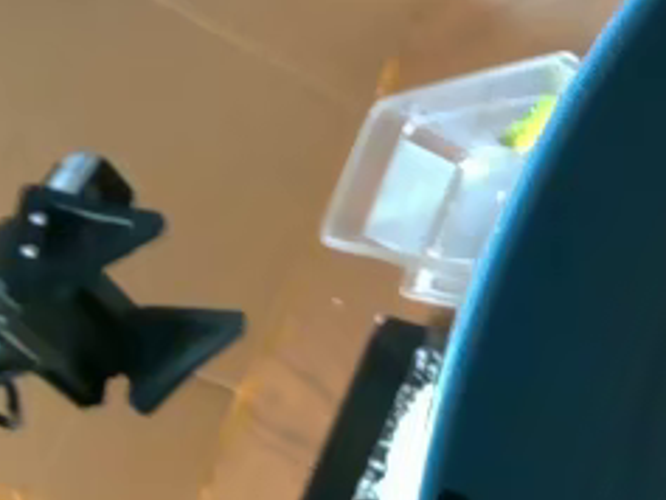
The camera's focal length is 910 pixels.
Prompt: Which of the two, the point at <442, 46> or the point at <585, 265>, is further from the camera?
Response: point at <442, 46>

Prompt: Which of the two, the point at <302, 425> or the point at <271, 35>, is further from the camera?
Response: point at <271, 35>

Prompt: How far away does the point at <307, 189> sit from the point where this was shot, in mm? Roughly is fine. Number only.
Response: 1138

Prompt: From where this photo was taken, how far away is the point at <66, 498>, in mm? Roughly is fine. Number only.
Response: 1080

